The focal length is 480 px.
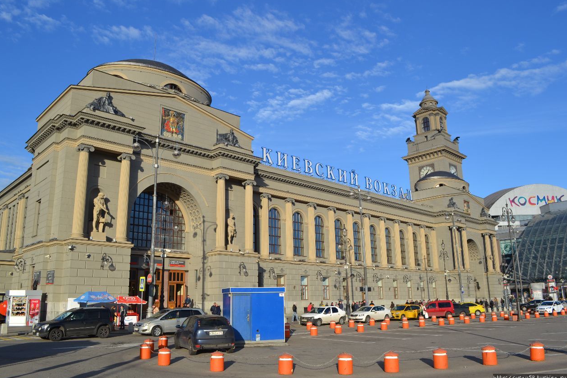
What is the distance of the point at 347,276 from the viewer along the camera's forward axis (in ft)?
163

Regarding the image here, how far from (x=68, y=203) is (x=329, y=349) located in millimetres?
22151

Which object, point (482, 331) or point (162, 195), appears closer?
point (482, 331)

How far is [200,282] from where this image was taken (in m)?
40.1

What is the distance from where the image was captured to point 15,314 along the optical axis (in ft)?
101

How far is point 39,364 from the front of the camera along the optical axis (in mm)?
15751

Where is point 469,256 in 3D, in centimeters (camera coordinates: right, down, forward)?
(3055, 1111, 7854)

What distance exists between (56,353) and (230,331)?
6.92m

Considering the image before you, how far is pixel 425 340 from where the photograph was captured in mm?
23888

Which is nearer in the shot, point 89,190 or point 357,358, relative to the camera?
point 357,358

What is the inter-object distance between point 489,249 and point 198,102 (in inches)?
2260

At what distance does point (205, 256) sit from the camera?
132 feet

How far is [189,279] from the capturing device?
1622 inches

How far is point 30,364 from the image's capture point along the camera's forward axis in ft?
51.5

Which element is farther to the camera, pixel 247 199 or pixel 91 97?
pixel 247 199

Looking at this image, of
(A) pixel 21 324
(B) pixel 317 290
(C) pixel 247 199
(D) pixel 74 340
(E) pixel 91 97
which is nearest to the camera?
(D) pixel 74 340

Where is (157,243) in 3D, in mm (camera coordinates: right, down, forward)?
(-10631, 4601, 40237)

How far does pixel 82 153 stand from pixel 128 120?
4748 mm

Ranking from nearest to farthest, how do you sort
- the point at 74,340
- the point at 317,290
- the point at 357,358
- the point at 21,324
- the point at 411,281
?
the point at 357,358 < the point at 74,340 < the point at 21,324 < the point at 317,290 < the point at 411,281

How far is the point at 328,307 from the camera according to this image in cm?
3903

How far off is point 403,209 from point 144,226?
39.7 meters

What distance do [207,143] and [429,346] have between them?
2770 cm

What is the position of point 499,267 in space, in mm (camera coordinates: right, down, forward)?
(36084, 13144, 80130)
